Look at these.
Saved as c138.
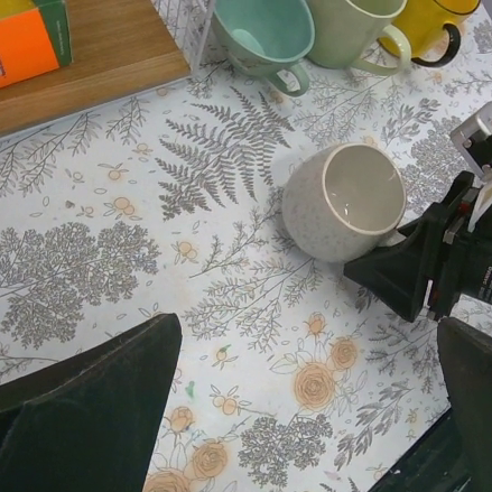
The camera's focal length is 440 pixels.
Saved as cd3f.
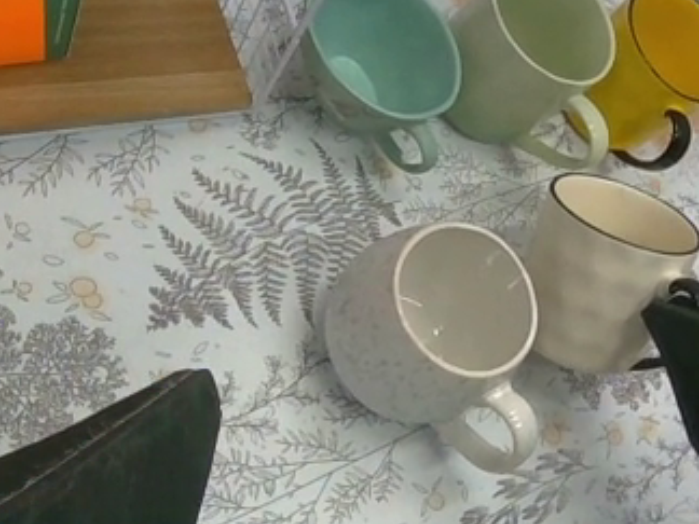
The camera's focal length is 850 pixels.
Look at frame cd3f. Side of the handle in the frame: right.
